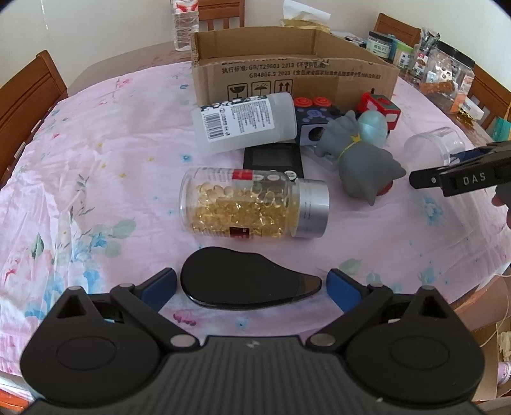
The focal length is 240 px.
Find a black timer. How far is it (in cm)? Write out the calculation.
Location: (283, 157)
Edges: (243, 159), (301, 162)
Apparent size = √((301 − 243)² + (162 − 159)²) = 58 px
Real size ≈ 5.1 cm
Depth = focal length × real size ÷ apparent size = 240 × 5.1 ÷ 58 = 21.1 cm
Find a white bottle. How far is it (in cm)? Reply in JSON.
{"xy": [240, 123], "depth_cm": 17.5}
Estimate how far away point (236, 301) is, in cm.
13.4
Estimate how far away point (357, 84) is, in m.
0.227
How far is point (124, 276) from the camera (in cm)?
14.5
